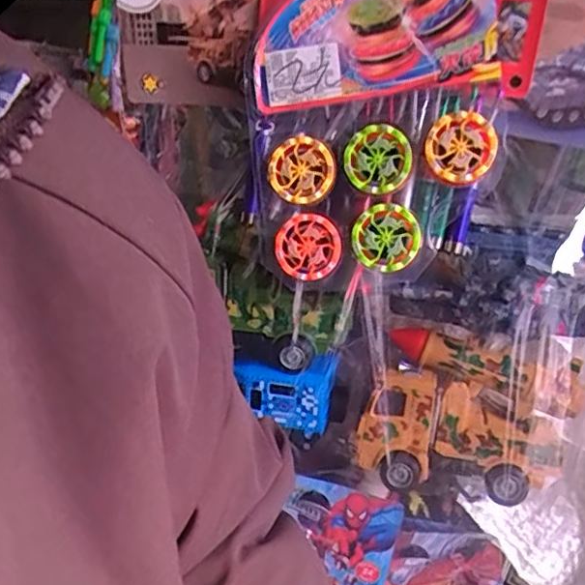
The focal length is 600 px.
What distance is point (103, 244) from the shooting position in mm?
182

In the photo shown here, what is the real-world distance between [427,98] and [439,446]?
0.24 meters

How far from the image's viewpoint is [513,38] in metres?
0.36

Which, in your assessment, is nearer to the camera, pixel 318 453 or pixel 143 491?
pixel 143 491

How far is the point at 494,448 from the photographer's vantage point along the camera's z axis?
0.42 metres

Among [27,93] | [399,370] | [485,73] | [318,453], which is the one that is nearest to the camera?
[27,93]

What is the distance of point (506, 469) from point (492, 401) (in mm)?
48

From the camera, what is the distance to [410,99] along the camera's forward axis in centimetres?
37.8

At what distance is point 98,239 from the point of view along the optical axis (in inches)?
7.12

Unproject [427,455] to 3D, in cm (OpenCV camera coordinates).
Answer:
(10.0, 12.0, 43.6)

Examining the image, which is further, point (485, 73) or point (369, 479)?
point (369, 479)

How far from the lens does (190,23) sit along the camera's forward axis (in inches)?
15.95

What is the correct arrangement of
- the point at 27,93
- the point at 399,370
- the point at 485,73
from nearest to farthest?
the point at 27,93
the point at 485,73
the point at 399,370

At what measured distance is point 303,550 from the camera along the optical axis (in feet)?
1.02

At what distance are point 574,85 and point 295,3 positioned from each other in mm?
180

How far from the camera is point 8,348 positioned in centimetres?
17.1

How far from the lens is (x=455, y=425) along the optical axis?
428 mm

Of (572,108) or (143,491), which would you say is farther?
(572,108)

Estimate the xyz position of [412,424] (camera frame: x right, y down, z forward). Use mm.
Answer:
(87, 97, 433)

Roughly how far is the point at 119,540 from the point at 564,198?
1.303ft

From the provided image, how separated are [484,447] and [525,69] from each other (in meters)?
0.25

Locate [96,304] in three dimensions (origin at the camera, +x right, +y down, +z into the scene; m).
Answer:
(-0.057, 0.003, 0.175)

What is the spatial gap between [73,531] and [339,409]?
1.069 feet
